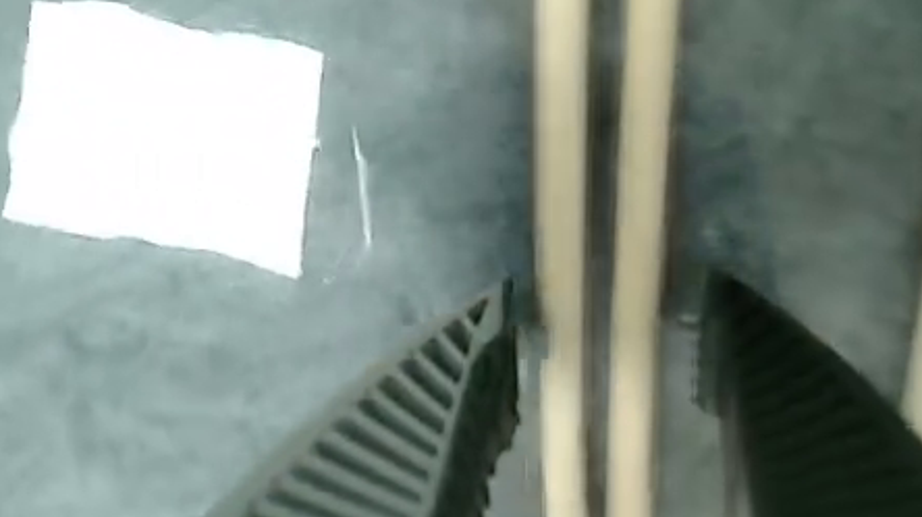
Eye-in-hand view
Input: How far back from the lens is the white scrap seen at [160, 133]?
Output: It's 10.9 cm away.
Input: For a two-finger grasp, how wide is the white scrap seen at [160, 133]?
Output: Somewhere near 3.3 cm.
